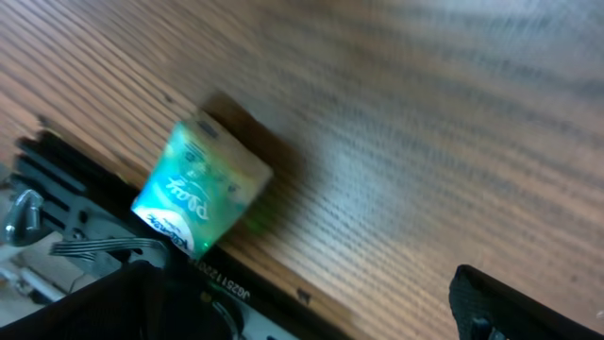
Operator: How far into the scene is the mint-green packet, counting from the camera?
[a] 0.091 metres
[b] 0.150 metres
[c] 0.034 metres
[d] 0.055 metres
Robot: [b] 0.150 metres
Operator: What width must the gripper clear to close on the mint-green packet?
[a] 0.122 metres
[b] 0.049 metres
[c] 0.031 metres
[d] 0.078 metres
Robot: [b] 0.049 metres
